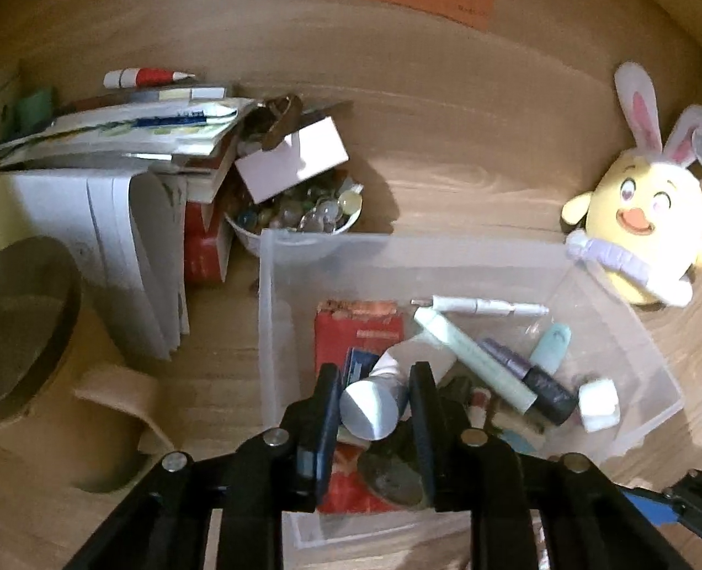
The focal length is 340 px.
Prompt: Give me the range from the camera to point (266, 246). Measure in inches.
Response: Depth: 7.0 in.

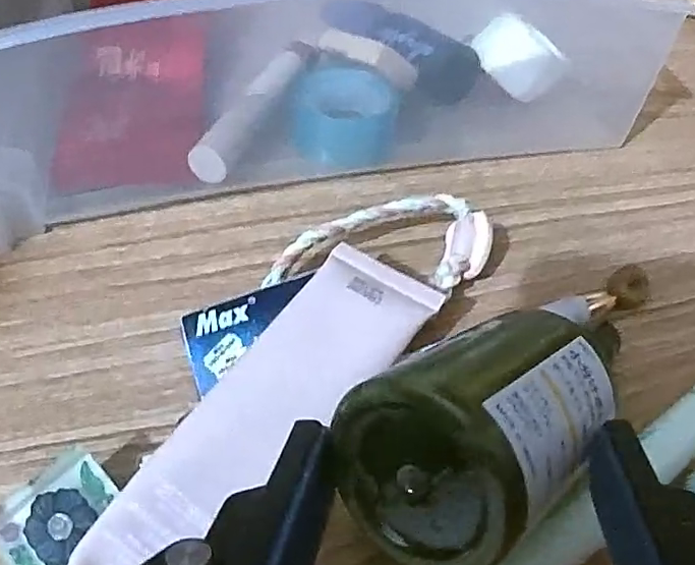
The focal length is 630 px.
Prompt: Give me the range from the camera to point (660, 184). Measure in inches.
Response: Depth: 9.2 in.

